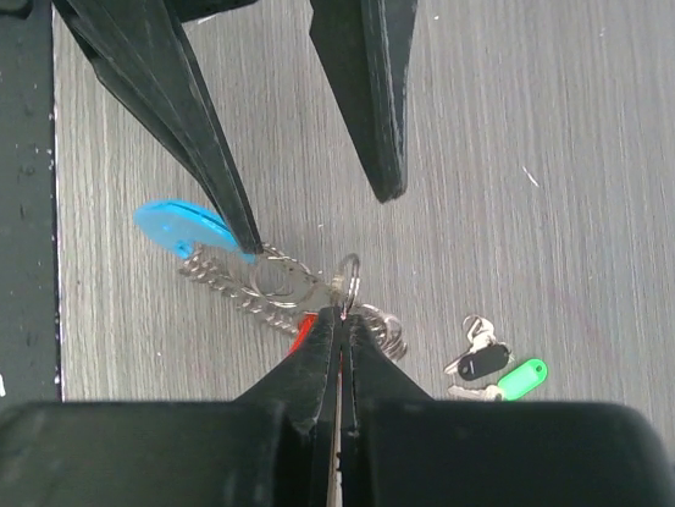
Prompt: The point at (142, 141) — depth? I need it in millimetres.
Response: About 324 mm

Prompt: Compute the depth of the point at (203, 203) in camera coordinates. I need it in millimetres.
Response: About 333 mm

Prompt: Straight-line distance, the point at (437, 270) to the point at (415, 503)? I need it in millimetres.
Response: About 364 mm

Prompt: If I'm looking through this camera, how far away is the point at (404, 16)? I need it in millimetres.
Response: About 126 mm

Prompt: From the camera, how far is the point at (488, 260)? I need it in millimetres.
Response: About 402 mm

Prompt: Guess how far the point at (437, 270) is from the lens. I need it in millimetres.
Response: About 386 mm

Prompt: Q: distance between the point at (142, 141) and the point at (404, 16)? I need it in millimetres.
Response: About 247 mm

Prompt: I want to know how far the point at (415, 503) is from the camera. I need it in millimetres.
Response: About 30 mm

